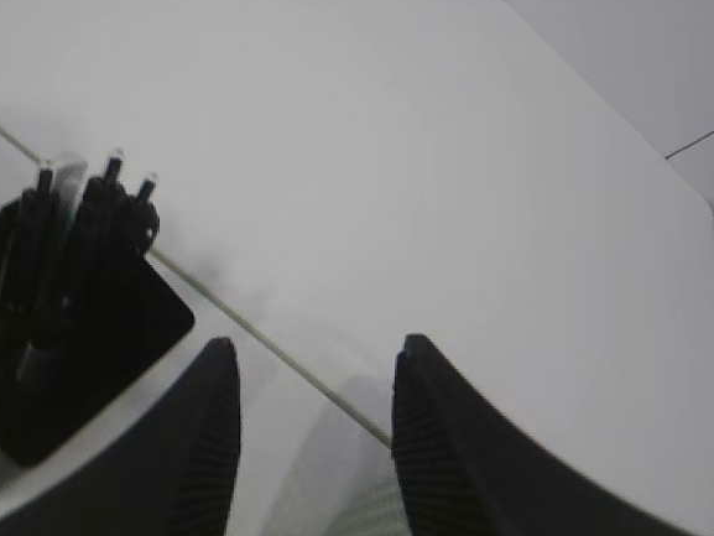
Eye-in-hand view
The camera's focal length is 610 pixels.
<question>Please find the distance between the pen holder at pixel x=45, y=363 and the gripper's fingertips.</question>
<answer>131 mm</answer>
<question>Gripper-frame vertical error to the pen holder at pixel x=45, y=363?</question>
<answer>56 mm down</answer>
